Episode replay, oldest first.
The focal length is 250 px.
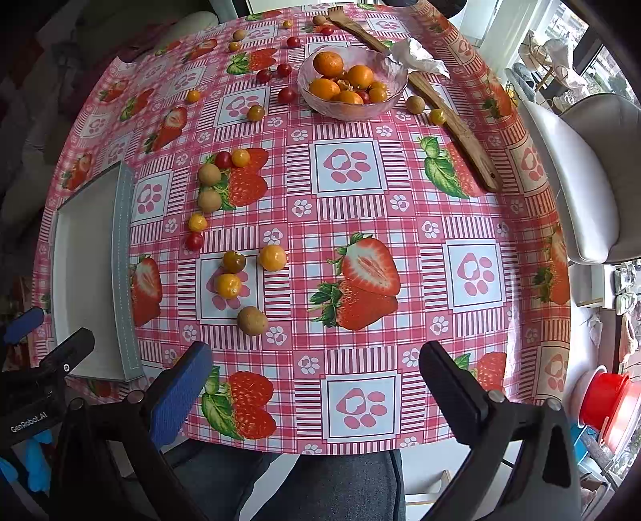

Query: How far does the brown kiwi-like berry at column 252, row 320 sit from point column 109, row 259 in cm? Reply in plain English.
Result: The 3D distance between point column 109, row 259 and the brown kiwi-like berry at column 252, row 320 comes to 24.3 centimeters.
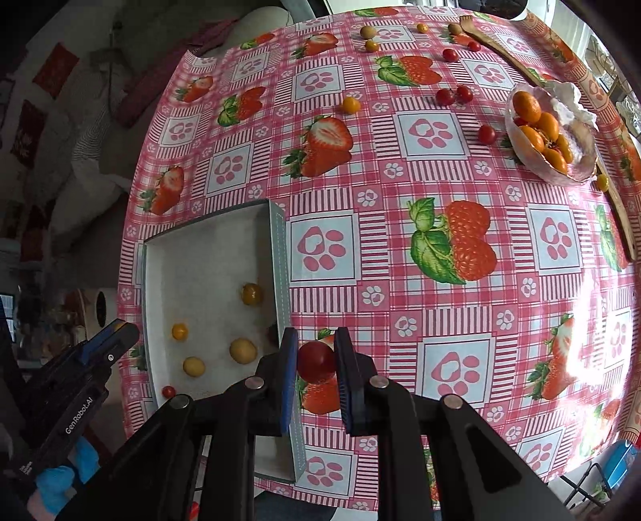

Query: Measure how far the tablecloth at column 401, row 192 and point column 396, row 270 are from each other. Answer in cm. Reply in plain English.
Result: The tablecloth at column 401, row 192 and point column 396, row 270 sit about 7.6 centimeters from each other.
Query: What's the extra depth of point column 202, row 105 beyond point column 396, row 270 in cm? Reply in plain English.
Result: The extra depth of point column 202, row 105 over point column 396, row 270 is 13.3 centimeters.
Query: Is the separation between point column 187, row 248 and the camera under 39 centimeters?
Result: Yes
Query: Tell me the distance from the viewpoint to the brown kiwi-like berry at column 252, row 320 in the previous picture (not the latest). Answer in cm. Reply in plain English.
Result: Judging by eye, the brown kiwi-like berry at column 252, row 320 in the previous picture (not the latest) is 20.7 centimeters from the camera.
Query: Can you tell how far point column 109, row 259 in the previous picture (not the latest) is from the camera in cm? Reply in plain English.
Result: Point column 109, row 259 in the previous picture (not the latest) sits 25.5 centimeters from the camera.
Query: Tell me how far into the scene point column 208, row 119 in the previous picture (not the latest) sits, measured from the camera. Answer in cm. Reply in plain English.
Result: The camera is separated from point column 208, row 119 in the previous picture (not the latest) by 27.1 centimeters.
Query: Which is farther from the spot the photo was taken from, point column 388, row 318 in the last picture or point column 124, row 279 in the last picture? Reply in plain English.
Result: Comparing point column 124, row 279 in the last picture and point column 388, row 318 in the last picture, the more distant object is point column 124, row 279 in the last picture.
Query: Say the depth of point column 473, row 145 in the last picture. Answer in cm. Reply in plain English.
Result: The picture puts point column 473, row 145 in the last picture at a depth of 19.7 centimeters.
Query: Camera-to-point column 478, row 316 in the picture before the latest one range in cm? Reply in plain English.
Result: The depth of point column 478, row 316 in the picture before the latest one is 20.9 centimeters.
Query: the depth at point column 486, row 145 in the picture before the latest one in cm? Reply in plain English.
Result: From the lens, point column 486, row 145 in the picture before the latest one is about 22.8 centimeters away.
